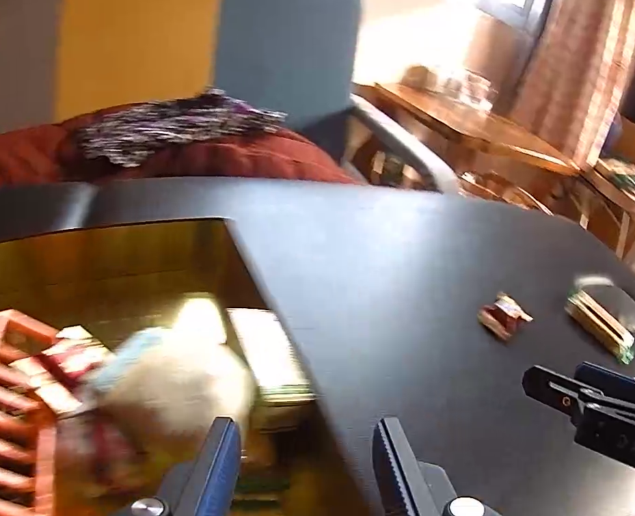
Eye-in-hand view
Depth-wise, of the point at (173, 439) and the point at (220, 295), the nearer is the point at (173, 439).
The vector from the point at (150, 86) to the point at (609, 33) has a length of 62in.
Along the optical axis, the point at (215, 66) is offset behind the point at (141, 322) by 24in.
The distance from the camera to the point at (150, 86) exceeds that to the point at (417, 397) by 23in.
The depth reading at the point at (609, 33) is 45in.
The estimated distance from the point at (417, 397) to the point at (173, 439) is 8in.
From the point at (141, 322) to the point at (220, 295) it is 3in.
